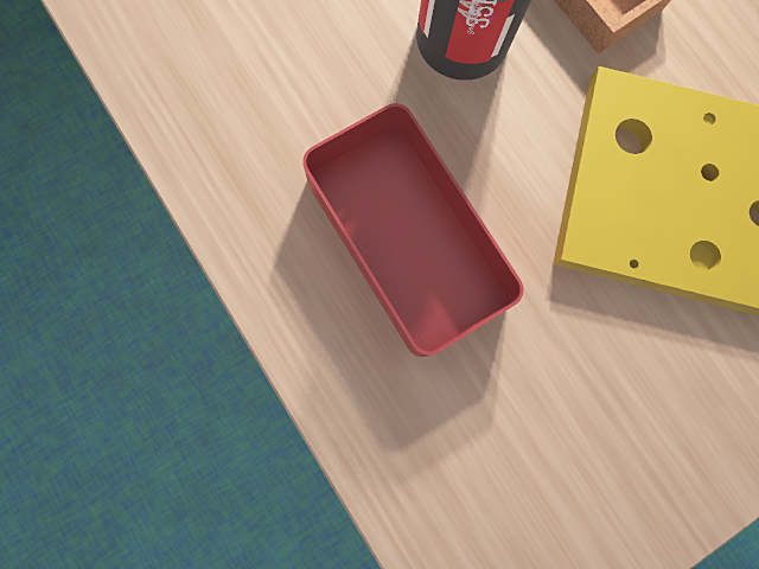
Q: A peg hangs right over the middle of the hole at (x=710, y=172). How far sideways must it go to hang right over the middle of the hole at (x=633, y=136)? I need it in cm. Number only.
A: 6.2
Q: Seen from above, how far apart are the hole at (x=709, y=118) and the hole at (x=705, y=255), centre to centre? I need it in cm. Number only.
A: 10.8
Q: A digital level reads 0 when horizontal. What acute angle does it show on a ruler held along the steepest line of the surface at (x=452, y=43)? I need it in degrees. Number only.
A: 90
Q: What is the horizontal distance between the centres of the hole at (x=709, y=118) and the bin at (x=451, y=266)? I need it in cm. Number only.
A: 24.7
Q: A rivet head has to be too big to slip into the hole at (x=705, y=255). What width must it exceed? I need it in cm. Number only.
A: 2.3
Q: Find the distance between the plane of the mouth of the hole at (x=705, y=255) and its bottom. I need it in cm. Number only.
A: 0.9
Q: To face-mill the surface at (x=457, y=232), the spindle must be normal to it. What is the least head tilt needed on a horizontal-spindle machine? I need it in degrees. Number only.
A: 89
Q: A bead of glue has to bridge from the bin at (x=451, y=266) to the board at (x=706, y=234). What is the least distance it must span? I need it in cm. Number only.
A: 4.1
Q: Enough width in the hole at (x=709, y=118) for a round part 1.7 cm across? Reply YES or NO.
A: NO
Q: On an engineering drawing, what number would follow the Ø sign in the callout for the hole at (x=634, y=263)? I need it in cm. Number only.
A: 0.7
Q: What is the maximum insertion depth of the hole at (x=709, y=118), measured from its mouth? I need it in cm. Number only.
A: 0.3
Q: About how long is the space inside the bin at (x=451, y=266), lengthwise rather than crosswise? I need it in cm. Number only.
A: 16.1
